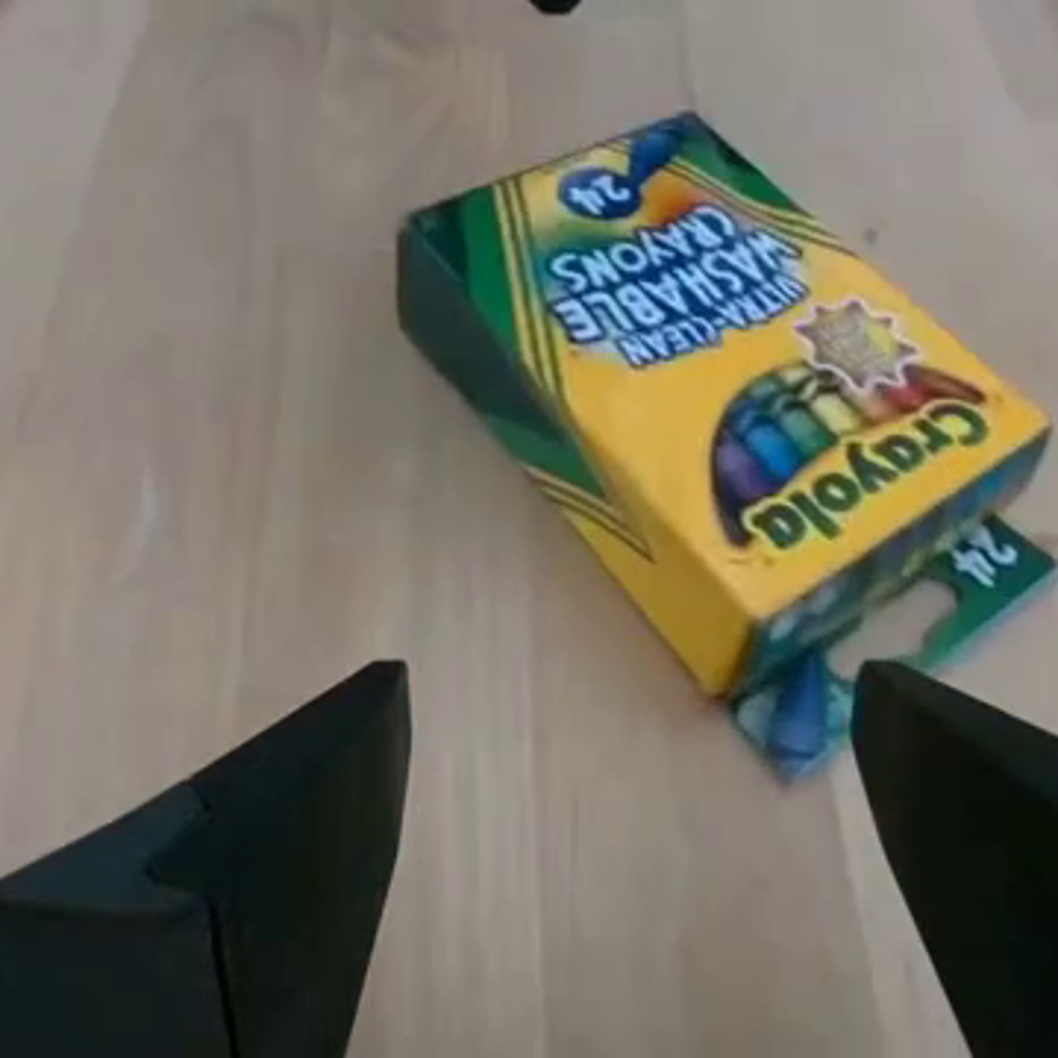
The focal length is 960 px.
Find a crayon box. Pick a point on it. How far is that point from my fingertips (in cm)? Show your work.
Where the fingertips would meet: at (632, 699), depth ≈ 10.9 cm
Crayon box: at (759, 427), depth ≈ 15.1 cm
Ahead = object depth - fingertip depth = 15.1 - 10.9 = 4.2 cm
Right of the fingertips ≈ 2.4 cm
Down from the fingertips ≈ -3.6 cm
Total distance = sqrt(ahead^2 + right^2 + down^2) = sqrt(4.2^2 + 2.4^2 + (-3.6)^2) = 6.0 cm
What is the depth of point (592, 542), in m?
0.163
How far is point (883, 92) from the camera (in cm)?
25.4
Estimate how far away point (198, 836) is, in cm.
6.5
